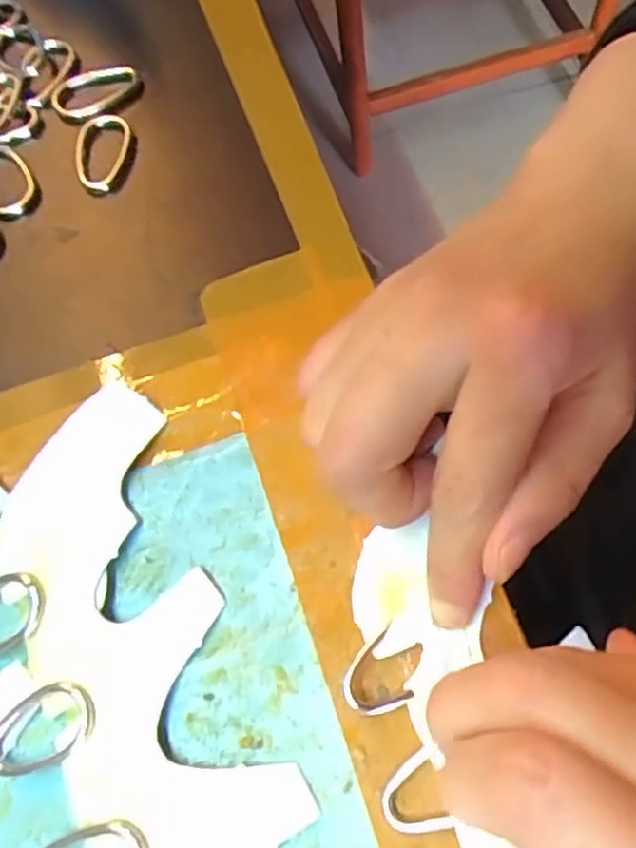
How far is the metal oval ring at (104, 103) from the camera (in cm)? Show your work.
Edge pixels: (52, 108), (138, 76)
Physical span ≈ 3.5 cm
Apparent span = sqrt((138 - 52)^2 + (108 - 76)^2) = 92 px
Focal length ≈ 690 px
Depth = focal length * physical span / apparent span = 690 * 3.5 / 92 = 26.2 cm
